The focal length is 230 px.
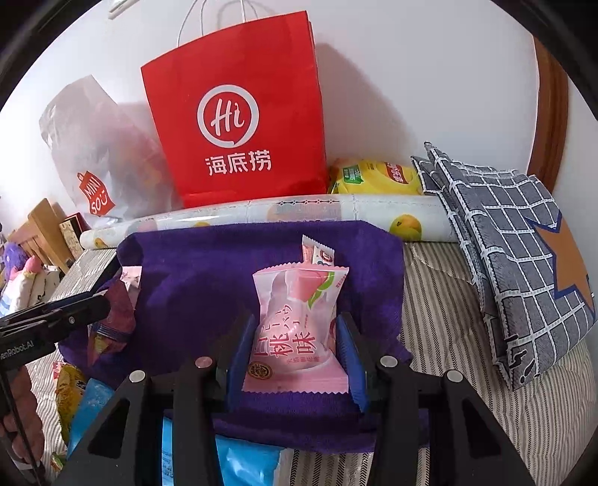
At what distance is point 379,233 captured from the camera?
22.3 centimetres

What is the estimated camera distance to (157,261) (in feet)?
0.91

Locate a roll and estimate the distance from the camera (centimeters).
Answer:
(299, 211), 25.4 centimeters

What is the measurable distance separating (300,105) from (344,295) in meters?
0.20

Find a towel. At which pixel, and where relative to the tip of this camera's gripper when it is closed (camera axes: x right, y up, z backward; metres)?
(209, 269), offset (-0.100, 0.026, -0.125)

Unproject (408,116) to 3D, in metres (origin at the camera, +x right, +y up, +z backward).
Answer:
(0.181, 0.232, -0.284)

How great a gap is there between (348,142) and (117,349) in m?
0.42

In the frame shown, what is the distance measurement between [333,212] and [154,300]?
22.9 centimetres

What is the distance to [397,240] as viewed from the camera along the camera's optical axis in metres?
0.22

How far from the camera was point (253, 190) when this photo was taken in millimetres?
298

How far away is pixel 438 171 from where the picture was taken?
22.3cm

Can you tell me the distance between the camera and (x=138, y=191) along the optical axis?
0.981 feet

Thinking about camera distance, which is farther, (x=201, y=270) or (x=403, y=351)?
(x=201, y=270)

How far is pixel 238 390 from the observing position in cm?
7.4

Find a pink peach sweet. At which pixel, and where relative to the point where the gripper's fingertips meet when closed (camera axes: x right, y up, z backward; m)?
[299,329], offset (0.001, 0.007, 0.035)

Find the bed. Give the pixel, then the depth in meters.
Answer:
(449,337), 0.165 meters

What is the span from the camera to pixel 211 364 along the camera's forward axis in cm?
7.4

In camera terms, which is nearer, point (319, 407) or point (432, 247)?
point (319, 407)

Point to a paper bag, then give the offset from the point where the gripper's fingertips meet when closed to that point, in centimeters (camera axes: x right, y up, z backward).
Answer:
[239,123], offset (-6.8, 20.0, -10.7)

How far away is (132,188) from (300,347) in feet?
1.19

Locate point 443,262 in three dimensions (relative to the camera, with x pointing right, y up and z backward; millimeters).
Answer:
(173, -2, -231)

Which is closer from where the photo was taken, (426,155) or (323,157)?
(323,157)
